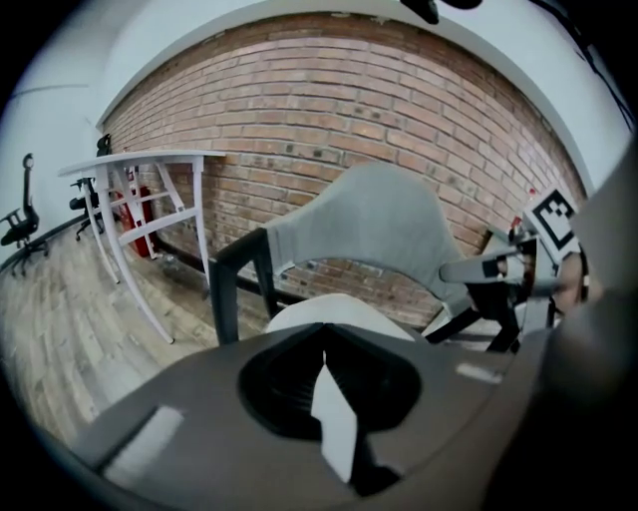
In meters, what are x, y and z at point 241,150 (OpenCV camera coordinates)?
(-0.325, -0.419, 0.507)

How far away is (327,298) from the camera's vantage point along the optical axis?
367 millimetres

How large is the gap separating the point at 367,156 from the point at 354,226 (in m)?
0.289

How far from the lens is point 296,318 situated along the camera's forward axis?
299 millimetres

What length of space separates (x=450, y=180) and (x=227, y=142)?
2.959 ft

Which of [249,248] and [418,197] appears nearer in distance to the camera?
[249,248]

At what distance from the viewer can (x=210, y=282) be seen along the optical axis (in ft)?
0.470

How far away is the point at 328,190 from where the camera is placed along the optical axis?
0.327m

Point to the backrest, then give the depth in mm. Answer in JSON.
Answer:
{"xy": [369, 225], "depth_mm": 368}

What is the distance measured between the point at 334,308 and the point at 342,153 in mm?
495

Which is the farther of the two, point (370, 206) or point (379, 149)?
point (379, 149)

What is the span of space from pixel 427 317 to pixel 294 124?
1.127 metres

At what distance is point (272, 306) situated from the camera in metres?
0.329

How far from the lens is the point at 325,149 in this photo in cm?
46.6

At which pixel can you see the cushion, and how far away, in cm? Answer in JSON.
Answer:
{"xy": [334, 304], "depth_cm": 35.2}

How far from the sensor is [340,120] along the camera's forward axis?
41.2 cm

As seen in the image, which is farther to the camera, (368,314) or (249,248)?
(368,314)

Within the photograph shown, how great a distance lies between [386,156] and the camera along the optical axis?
0.439m

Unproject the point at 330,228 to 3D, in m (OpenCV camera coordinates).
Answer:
(0.023, -0.056, 0.348)
